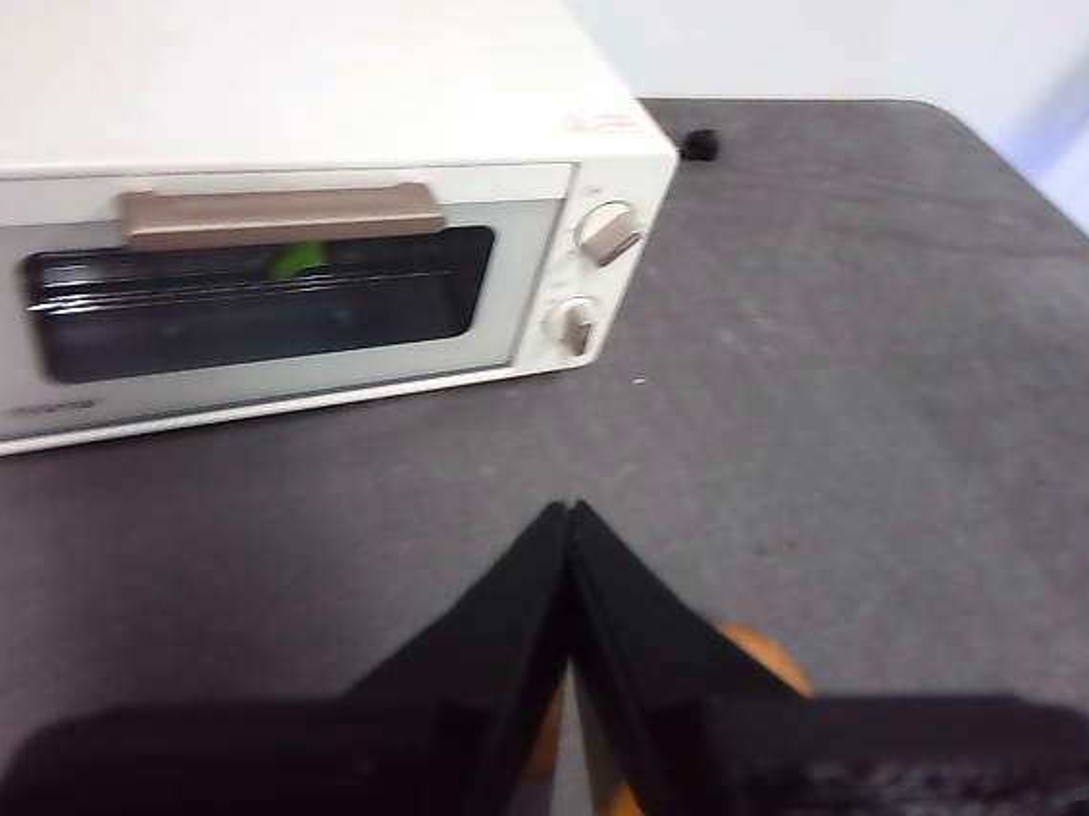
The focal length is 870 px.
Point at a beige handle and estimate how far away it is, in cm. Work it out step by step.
Pixel: (160, 220)
Edges: (124, 222), (441, 211)
Apparent size = √((441 − 124)² + (222 − 211)²) = 317 px
Real size ≈ 13.2 cm
Distance from the camera = focal length × real size ÷ apparent size = 870 × 13.2 ÷ 317 = 36.2 cm
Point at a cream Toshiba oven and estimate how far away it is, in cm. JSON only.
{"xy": [254, 179], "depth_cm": 37.8}
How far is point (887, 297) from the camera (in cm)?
80.9
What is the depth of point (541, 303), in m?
0.53
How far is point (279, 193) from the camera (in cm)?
38.7
